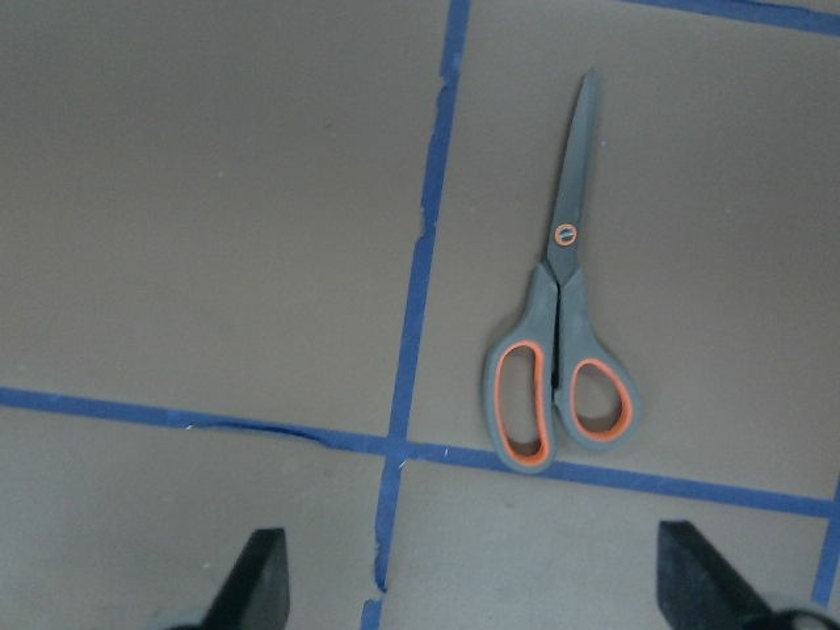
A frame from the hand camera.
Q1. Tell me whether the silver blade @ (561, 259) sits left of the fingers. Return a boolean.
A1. False

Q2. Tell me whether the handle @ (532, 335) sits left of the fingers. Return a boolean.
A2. False

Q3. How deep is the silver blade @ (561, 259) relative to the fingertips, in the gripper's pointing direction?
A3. About 14.8 centimeters.

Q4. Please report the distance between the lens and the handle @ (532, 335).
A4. About 30.5 centimeters.

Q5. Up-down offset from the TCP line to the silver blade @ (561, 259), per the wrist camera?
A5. Up by 7.2 centimeters.

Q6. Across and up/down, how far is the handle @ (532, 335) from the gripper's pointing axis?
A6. Right by 4.1 centimeters, up by 3.4 centimeters.

